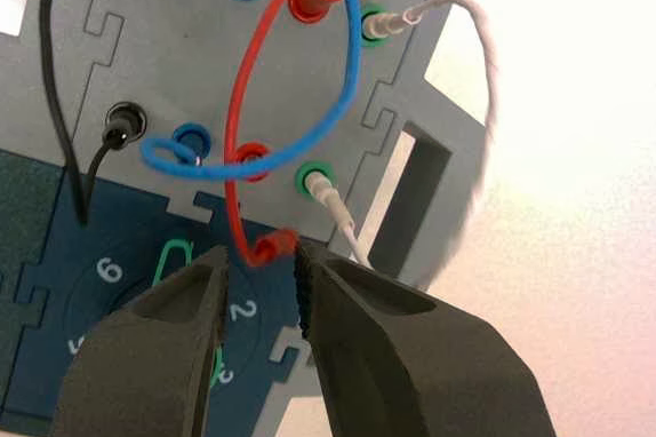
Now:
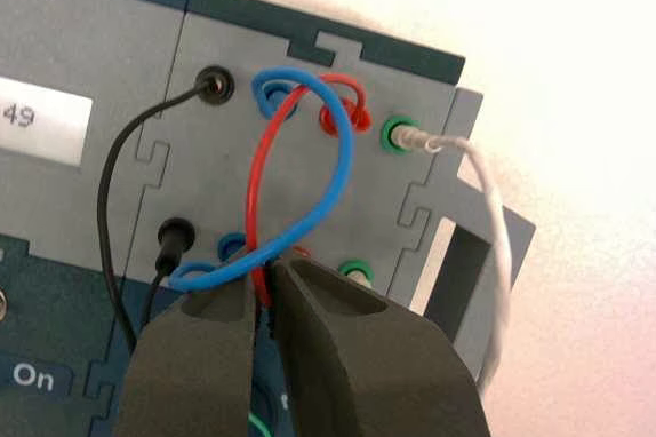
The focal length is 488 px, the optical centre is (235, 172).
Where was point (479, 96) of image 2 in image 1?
out of view
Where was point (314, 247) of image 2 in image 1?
[275, 145]
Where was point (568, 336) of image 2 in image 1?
[506, 274]
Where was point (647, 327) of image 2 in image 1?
[575, 267]
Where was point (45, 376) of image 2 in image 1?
out of view
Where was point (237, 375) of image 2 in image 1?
on the gripper
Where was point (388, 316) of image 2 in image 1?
on the gripper
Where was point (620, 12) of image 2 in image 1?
out of view
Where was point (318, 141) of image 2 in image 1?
[285, 27]
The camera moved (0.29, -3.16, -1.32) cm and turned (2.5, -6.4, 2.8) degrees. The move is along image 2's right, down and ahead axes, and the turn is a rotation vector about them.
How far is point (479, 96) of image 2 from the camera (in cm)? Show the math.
Same point in image 1: out of view, so can't triangulate
Depth: about 17.5 cm
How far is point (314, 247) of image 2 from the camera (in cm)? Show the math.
Same point in image 1: (275, 145)
Lens distortion: small
With the camera's turn undone = (275, 145) rotated by (-2.5, 6.4, -2.8) degrees = (330, 163)
Parallax in y = 163 - 247 = -84 px
Pixels from centre = 163 - 172 = -9 px
Depth = (focal length * move down - pixels from centre * move ahead) / parallax = (488 * (-3.16) - (-9) * (-1.32)) / (-84) = (-1542.08 - 11.88) / (-84) = -1553.96 / (-84) = 18.5 cm
